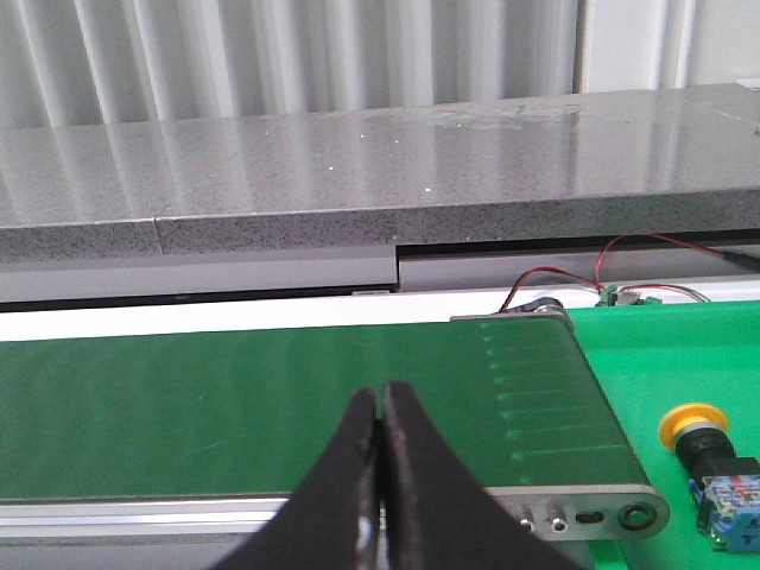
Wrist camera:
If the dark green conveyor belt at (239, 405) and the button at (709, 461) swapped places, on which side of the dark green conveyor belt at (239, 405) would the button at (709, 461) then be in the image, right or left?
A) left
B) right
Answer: A)
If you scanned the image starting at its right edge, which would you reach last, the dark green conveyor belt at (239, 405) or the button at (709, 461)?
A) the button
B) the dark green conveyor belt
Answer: B)
